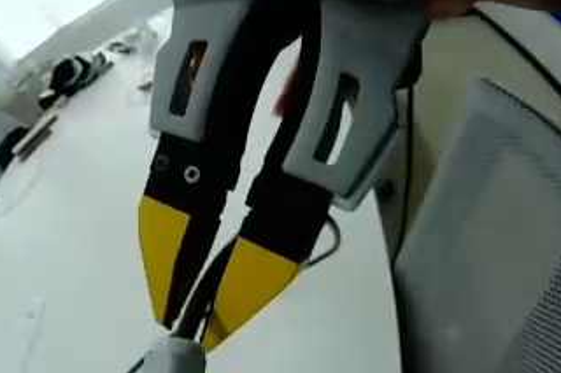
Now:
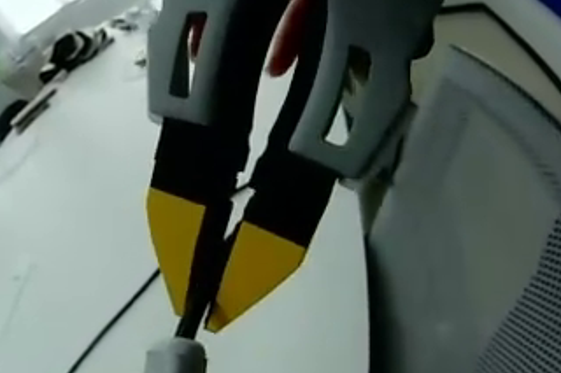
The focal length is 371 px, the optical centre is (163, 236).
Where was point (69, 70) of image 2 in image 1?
[69, 96]
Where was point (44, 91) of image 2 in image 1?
[45, 118]
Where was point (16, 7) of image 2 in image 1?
[11, 32]
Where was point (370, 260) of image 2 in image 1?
[397, 286]
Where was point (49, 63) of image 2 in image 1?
[49, 89]
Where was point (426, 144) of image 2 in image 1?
[453, 172]
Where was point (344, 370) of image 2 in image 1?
out of view
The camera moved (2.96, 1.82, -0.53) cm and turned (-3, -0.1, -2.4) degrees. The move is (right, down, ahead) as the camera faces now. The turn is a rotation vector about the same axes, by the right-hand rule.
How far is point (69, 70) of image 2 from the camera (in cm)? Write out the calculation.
Match in image 1: (69, 96)
Lens distortion: too large to triangulate
Depth by eye ≈ 140.2 cm
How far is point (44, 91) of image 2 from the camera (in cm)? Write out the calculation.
Match in image 1: (45, 118)
Lens distortion: too large to triangulate
Depth by eye ≈ 132.2 cm
